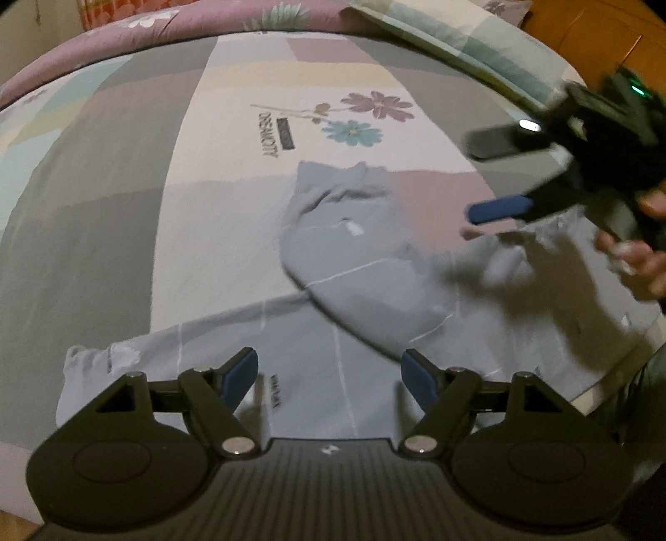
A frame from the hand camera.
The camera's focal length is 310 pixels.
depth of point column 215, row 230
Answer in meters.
From the viewpoint of this photo, point column 215, row 230 is 0.234 meters away.
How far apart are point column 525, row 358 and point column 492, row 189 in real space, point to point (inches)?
A straight line from point column 525, row 358 to point column 492, row 189 would be 8.3 inches long.
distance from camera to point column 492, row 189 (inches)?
Point column 492, row 189 appears at a camera distance of 12.6 inches.
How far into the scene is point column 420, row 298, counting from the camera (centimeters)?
The range from the camera to point column 420, row 298 is 21.5 centimeters.
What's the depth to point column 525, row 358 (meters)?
Point column 525, row 358 sits 0.199 meters from the camera.
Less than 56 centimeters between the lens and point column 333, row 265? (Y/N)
Y.
